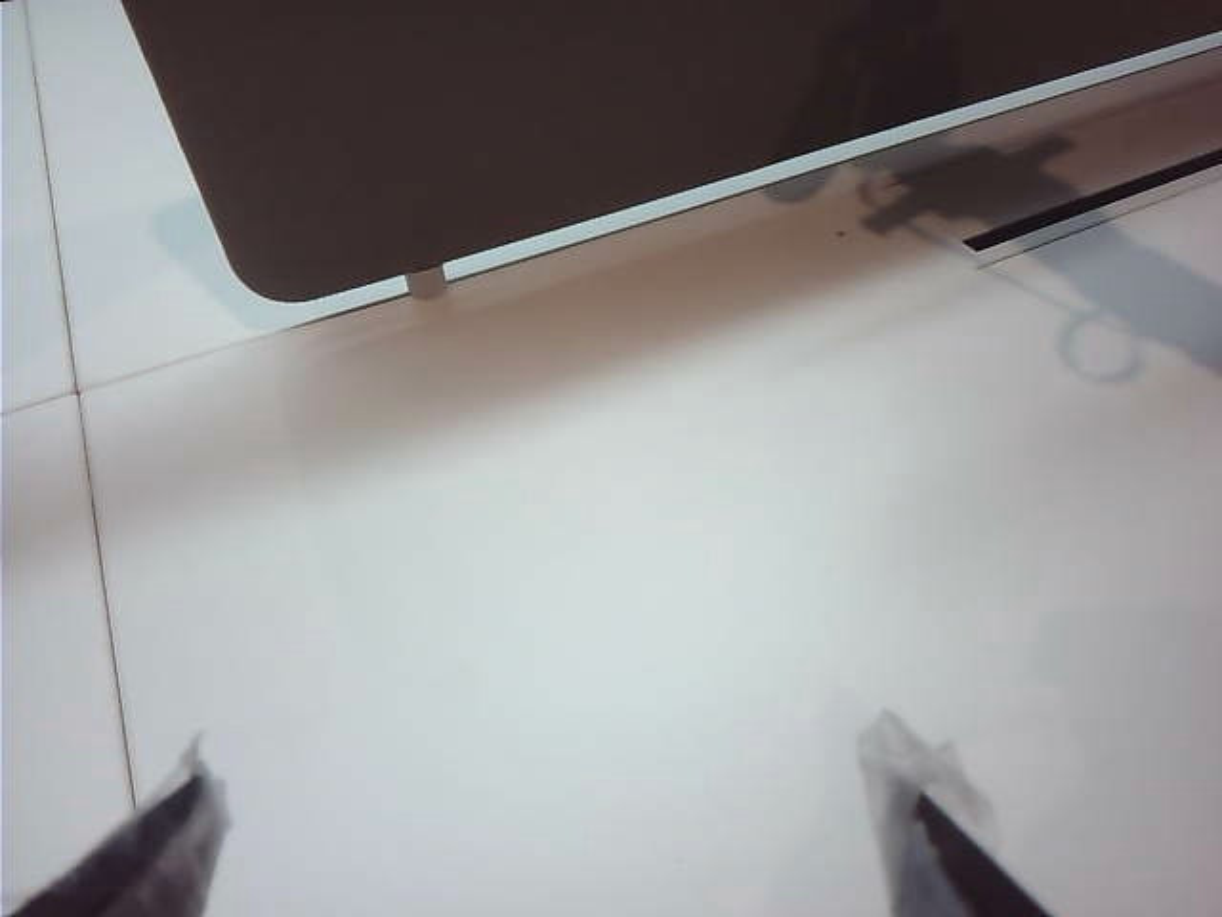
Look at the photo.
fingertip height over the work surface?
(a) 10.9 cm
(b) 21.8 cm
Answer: (b)
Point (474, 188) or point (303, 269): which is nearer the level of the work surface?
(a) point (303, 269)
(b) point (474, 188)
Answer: (a)
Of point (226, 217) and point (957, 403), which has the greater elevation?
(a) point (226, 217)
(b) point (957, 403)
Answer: (a)
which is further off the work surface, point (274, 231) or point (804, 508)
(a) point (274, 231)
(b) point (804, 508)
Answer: (a)
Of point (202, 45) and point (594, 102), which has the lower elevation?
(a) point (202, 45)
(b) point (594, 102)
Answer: (b)
